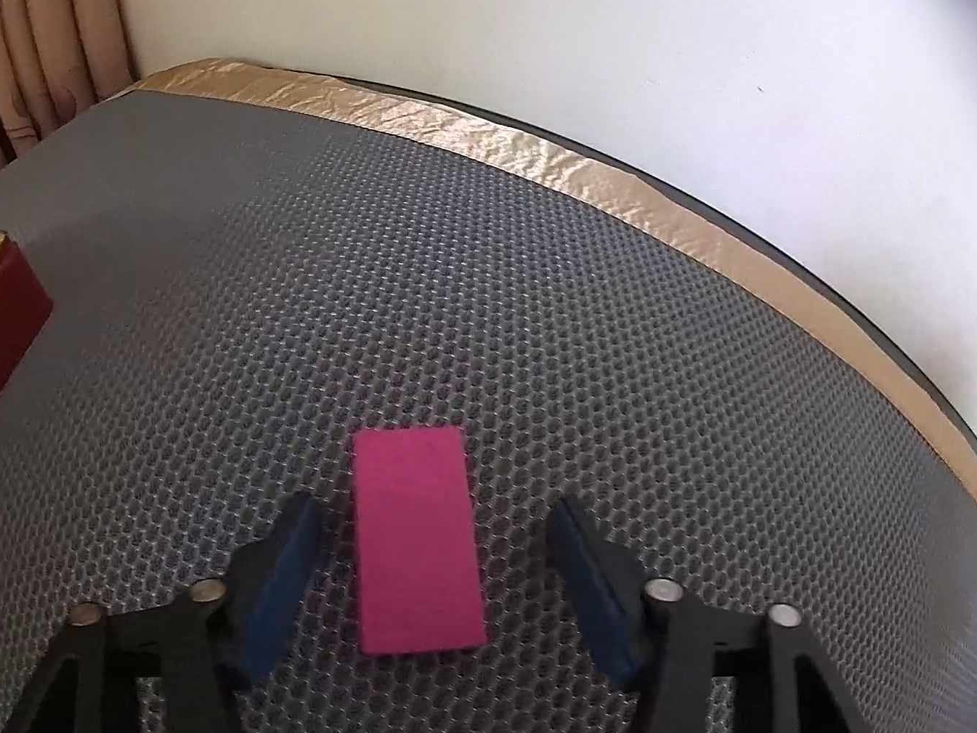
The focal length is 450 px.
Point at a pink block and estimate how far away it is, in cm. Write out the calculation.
Position in the image: (420, 590)
Edge pixels: (356, 542), (474, 537)
Span in the image = √((474 − 356)² + (542 − 537)²) = 118 px
Physical span ≈ 2.6 cm
Depth = focal length × physical span / span in the image = 450 × 2.6 / 118 = 9.9 cm
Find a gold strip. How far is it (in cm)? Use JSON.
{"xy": [520, 153], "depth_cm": 22.8}
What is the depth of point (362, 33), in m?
0.29
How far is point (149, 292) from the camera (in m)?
0.16
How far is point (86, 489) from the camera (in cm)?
11.5
